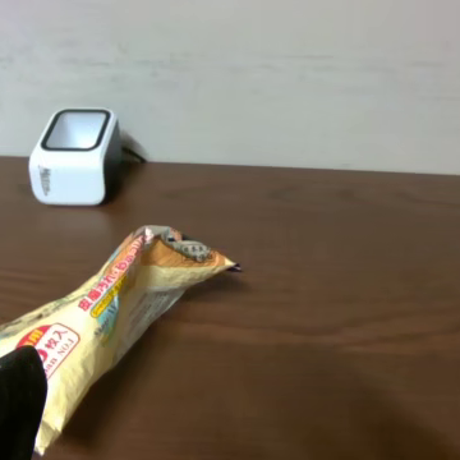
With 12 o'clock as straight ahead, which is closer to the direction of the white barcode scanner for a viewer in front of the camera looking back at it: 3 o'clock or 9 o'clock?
3 o'clock

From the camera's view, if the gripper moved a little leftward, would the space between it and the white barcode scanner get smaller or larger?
Smaller

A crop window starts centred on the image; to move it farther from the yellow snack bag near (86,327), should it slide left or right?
Right

